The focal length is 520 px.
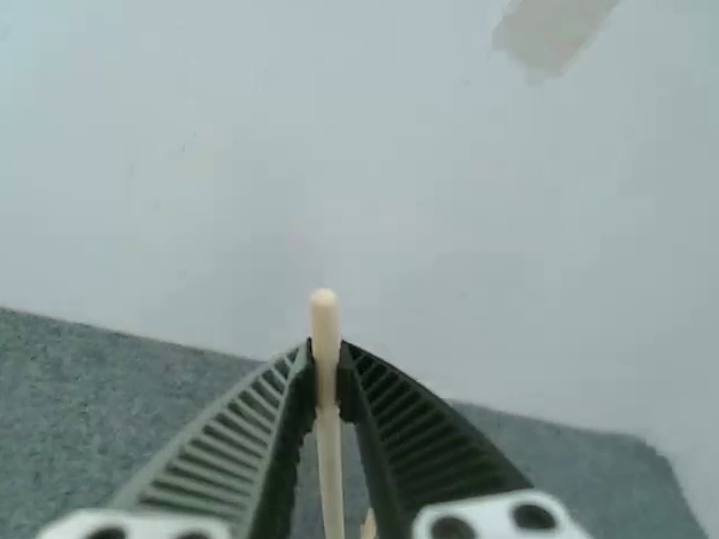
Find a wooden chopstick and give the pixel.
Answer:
(324, 322)

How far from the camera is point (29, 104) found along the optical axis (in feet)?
1.007

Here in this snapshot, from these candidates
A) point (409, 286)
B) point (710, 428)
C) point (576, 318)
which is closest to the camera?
point (409, 286)

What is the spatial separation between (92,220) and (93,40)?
0.127 meters

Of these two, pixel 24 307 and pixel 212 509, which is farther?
pixel 24 307

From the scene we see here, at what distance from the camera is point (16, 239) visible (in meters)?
0.367

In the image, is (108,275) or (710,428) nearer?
(108,275)

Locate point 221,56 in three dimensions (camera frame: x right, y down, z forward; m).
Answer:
(-0.082, -0.126, 0.308)

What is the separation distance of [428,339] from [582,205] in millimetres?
183

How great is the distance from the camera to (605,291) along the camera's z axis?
496mm

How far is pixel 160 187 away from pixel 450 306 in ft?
0.875

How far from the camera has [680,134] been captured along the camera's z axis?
39.4 centimetres

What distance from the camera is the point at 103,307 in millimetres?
419

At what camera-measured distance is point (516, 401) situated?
597mm

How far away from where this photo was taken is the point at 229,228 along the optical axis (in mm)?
387

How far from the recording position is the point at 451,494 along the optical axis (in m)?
0.081

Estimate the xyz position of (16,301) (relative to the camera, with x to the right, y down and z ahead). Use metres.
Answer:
(-0.265, 0.025, 0.400)

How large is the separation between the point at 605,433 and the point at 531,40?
0.547m
